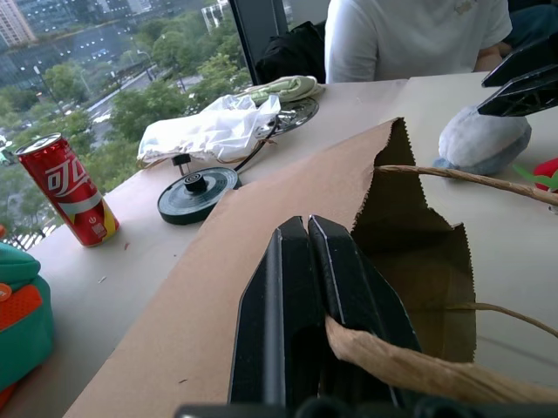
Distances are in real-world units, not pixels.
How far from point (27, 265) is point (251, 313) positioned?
31.1cm

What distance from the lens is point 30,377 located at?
0.29 metres

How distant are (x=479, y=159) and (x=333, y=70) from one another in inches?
22.92

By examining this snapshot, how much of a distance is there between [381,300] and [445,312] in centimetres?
18.0

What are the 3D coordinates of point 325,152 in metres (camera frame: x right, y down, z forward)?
(0.025, -0.032, 0.183)

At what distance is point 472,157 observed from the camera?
0.34 m

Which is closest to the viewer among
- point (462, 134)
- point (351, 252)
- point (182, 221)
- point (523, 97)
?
point (351, 252)

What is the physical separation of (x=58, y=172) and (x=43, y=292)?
0.18 metres

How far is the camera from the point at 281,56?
2.656 ft

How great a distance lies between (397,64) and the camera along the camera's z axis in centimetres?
80.3

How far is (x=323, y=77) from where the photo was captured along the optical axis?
871 mm

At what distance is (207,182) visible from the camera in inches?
19.51

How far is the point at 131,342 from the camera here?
0.16m

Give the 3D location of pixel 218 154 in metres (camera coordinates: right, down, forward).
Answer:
(-0.095, -0.093, 0.547)

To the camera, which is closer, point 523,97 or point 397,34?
point 523,97

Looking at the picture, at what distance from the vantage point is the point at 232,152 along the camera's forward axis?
54.3cm

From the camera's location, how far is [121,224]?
1.598ft

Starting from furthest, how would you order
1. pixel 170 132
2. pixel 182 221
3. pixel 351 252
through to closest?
pixel 170 132, pixel 182 221, pixel 351 252

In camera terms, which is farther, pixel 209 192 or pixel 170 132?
pixel 170 132

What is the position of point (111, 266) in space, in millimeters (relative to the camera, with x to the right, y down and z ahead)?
(-196, 63, 404)

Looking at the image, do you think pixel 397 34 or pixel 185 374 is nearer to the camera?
pixel 185 374

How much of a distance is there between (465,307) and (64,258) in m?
0.46

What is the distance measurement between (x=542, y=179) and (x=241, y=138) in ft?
1.30
